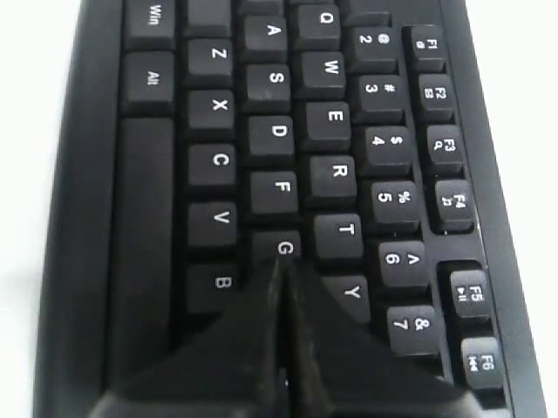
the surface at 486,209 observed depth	14.0 cm
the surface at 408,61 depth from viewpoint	15.0 cm
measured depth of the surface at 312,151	14.0 cm
